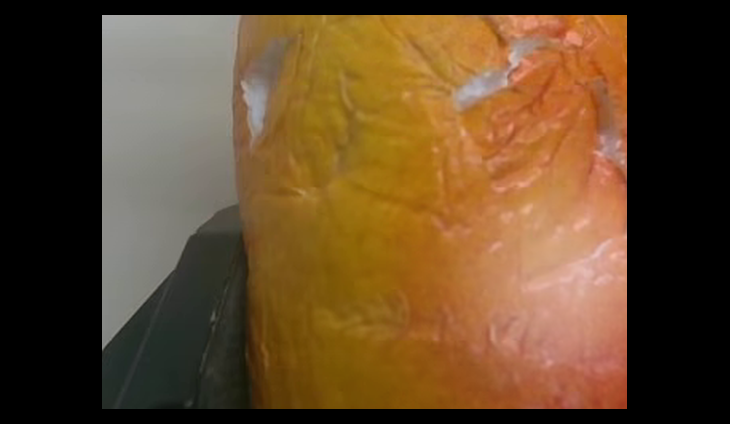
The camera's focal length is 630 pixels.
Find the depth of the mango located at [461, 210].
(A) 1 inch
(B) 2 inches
B
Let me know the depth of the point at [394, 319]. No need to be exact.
2 inches
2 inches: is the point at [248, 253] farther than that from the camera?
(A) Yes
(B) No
A
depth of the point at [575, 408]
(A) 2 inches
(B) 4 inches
A
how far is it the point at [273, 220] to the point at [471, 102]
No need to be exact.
1 inch
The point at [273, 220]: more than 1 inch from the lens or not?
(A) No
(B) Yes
B
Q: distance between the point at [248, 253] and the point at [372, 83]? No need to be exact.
1 inch
